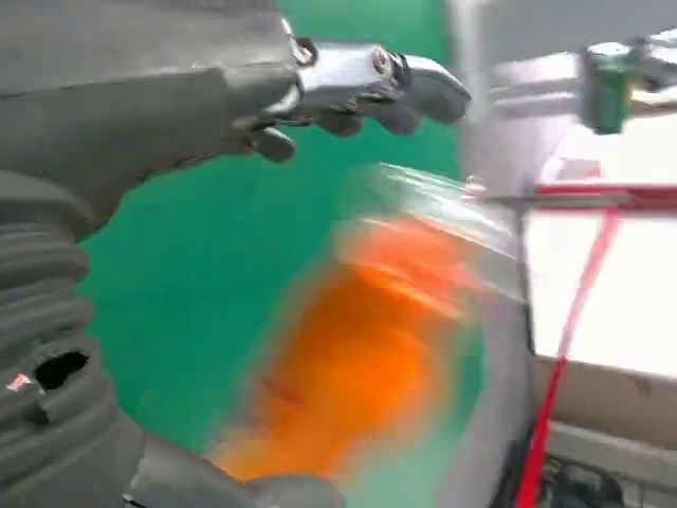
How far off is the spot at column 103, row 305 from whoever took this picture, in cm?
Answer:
30.4 cm
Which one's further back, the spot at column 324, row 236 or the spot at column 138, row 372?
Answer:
the spot at column 324, row 236
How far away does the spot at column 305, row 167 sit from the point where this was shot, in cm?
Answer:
48.1 cm
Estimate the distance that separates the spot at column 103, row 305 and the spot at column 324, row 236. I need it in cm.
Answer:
25.4 cm
